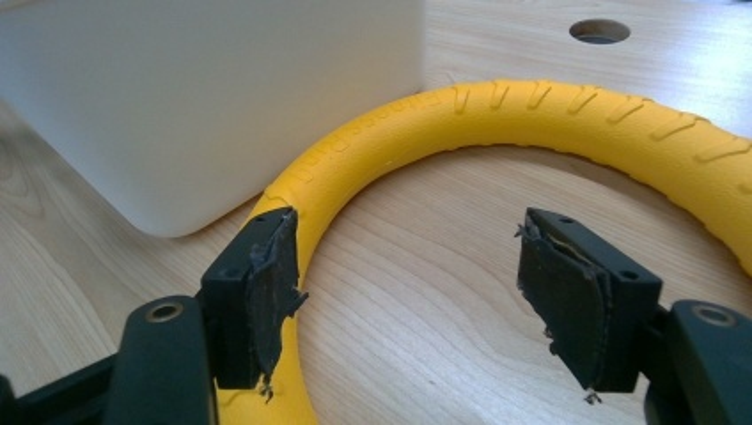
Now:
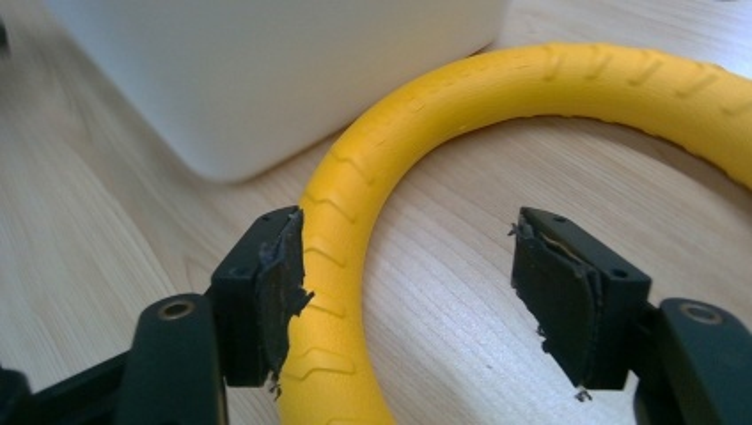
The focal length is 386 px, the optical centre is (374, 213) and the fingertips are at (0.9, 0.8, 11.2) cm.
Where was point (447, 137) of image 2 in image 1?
[379, 174]
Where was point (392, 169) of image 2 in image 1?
[323, 204]
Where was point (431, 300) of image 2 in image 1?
[372, 324]
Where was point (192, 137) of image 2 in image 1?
[131, 192]
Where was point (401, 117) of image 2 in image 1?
[329, 157]
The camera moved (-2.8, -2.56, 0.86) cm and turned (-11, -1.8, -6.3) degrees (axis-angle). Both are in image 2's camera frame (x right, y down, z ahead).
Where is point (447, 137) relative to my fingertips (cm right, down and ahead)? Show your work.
In image 1: (379, 174)
Lens distortion: small
Without the rotation = (379, 174) rotated by (11, 1.8, 6.3) degrees = (400, 98)
Disparity in x = 400 - 447 = -47 px
Pixels from centre = 400 - 374 = 26 px
Depth = (focal length × move right - pixels from centre × move ahead) / disparity = (386 × (-2.8) - 26 × 0.86) / (-47) = (-1080.8 - 22.36) / (-47) = -1103.16 / (-47) = 23.5 cm
Right of the camera = (x - centre x) × depth / focal length = (447 - 374) × 23.5 / 386 = 4.4 cm
Down from the camera = (y - centre y) × depth / focal length = (137 - 213) × 23.5 / 386 = -4.6 cm
Offset = (right, down, depth) - fingertips = (4.4, -4.6, 23.5) - (0.9, 0.8, 11.2) = (3.5, -5.4, 12.3) cm
Between the fingers? no
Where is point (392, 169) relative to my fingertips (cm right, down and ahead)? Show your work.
In image 1: (323, 204)
Lens distortion: small
Without the rotation = (323, 204) rotated by (11, 1.8, 6.3) degrees = (340, 124)
Disparity in x = 340 - 392 = -52 px
Pixels from centre = 340 - 374 = -34 px
Depth = (focal length × move right - pixels from centre × move ahead) / disparity = (386 × (-2.8) - (-34) × 0.86) / (-52) = (-1080.8 - (-29.24)) / (-52) = -1051.56 / (-52) = 20.2 cm
Right of the camera = (x - centre x) × depth / focal length = (392 - 374) × 20.2 / 386 = 0.9 cm
Down from the camera = (y - centre y) × depth / focal length = (169 - 213) × 20.2 / 386 = -2.3 cm
Offset = (right, down, depth) - fingertips = (0.9, -2.3, 20.2) - (0.9, 0.8, 11.2) = (0.0, -3.1, 9.0) cm
Between the fingers? no
